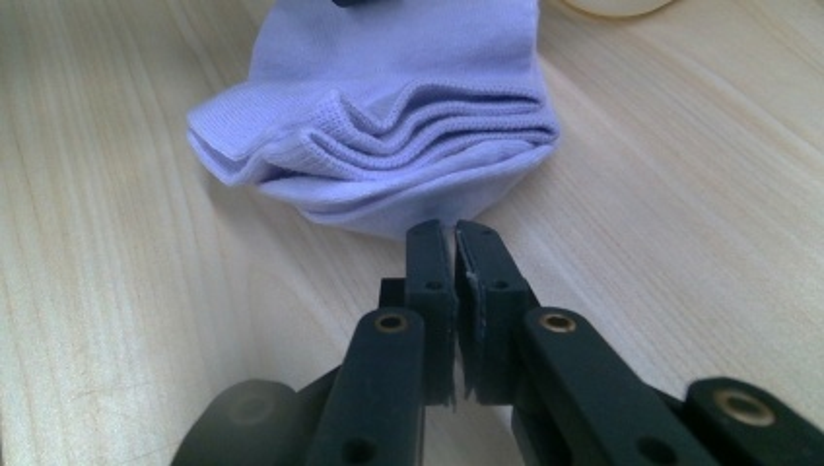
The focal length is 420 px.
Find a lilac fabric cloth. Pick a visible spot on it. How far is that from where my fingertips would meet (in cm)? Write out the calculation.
Where the fingertips would meet: pixel (444, 265), depth ≈ 11.2 cm
Lilac fabric cloth: pixel (385, 125), depth ≈ 9.8 cm
Ahead = object depth - fingertip depth = 9.8 - 11.2 = -1.4 cm
Right of the fingertips ≈ -1.5 cm
Down from the fingertips ≈ -3.3 cm
Straight-line distance = sqrt(ahead^2 + right^2 + down^2) = sqrt((-1.4)^2 + (-1.5)^2 + (-3.3)^2) = 3.9 cm
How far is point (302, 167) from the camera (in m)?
0.093
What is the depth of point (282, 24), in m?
0.112
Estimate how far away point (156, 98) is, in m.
0.152
